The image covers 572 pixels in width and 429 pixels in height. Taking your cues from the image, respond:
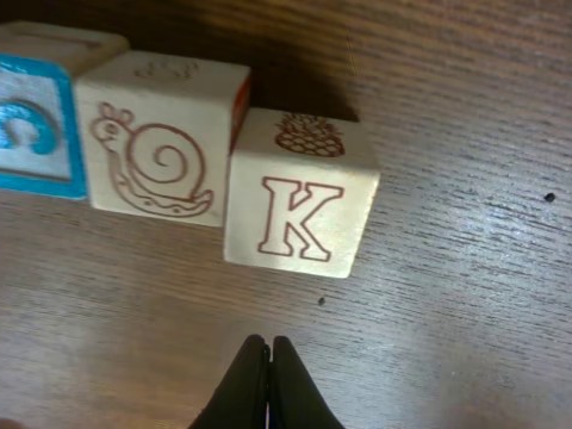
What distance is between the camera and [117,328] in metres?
0.16

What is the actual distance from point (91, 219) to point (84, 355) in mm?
77

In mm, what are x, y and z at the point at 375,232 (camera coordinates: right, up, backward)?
(29, -6, -125)

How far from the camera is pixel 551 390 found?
16.3 centimetres

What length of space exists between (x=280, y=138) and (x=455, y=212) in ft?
0.21

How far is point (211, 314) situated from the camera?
0.15m

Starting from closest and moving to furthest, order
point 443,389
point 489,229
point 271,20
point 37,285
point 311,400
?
point 311,400
point 271,20
point 489,229
point 37,285
point 443,389

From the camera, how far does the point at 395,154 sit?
0.364ft

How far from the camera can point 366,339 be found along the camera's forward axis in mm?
153

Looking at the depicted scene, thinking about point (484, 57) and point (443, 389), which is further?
point (443, 389)

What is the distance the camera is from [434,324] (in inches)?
5.78

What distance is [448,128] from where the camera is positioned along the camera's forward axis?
0.349 feet

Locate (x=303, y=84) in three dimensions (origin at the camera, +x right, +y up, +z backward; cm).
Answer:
(0.4, 3.4, -10.1)

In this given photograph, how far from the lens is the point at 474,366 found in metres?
0.16

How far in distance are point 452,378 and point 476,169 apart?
9.6 centimetres

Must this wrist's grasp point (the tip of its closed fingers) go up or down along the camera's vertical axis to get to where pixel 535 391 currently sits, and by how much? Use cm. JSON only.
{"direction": "down", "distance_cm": 3.9}

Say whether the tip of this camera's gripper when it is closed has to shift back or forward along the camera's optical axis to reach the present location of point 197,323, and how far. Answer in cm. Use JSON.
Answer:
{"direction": "forward", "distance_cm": 5.8}

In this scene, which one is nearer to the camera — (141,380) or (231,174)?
(231,174)

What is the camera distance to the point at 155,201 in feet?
0.28

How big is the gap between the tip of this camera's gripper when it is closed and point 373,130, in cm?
6.6

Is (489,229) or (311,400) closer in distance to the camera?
(311,400)

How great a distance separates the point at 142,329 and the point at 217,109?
11.6 centimetres

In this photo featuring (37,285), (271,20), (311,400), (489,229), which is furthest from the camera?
(37,285)

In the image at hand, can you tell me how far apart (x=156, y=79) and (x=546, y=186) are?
110 millimetres

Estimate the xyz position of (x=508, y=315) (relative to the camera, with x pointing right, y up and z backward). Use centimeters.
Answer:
(7.9, -3.6, -14.2)

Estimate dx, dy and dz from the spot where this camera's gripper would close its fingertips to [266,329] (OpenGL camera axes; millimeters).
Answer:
(-3, -11, -58)

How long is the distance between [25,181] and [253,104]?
0.06 metres
